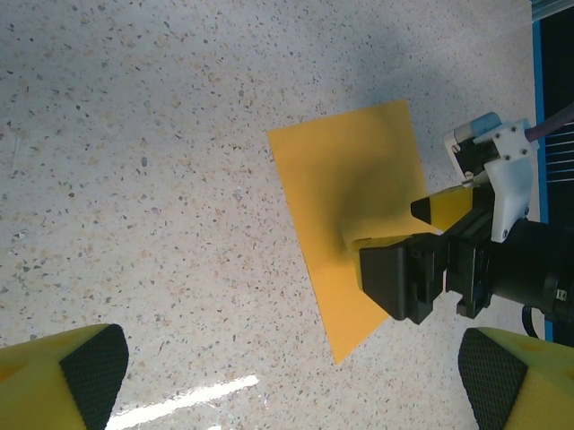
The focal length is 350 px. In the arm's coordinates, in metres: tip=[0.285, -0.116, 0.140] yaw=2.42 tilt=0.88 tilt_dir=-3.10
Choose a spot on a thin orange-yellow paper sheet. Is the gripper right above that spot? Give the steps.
Thin orange-yellow paper sheet: pixel (350, 166)
Spot straight below the gripper: (138, 291)
Offset right in the image ≈ 0.178 m
Offset up in the image ≈ 0.096 m
Image right, in the arm's axes = (cos(yaw), sin(yaw)) = (cos(2.42), sin(2.42)) = (-0.751, 0.661)
Image up, in the arm's axes = (-sin(yaw), cos(yaw)) = (-0.661, -0.751)
Move = offset right * image right + offset up * image up = 0.178 * (-0.751, 0.661) + 0.096 * (-0.661, -0.751) = (-0.197, 0.046) m
Goal = tip + move = (0.285, -0.116) + (-0.197, 0.046) = (0.088, -0.070) m
Length of the move = sqrt((-0.197)^2 + 0.046^2) = 0.202 m
Lined up (within 0.02 m)? 0.202 >= 0.02, so no
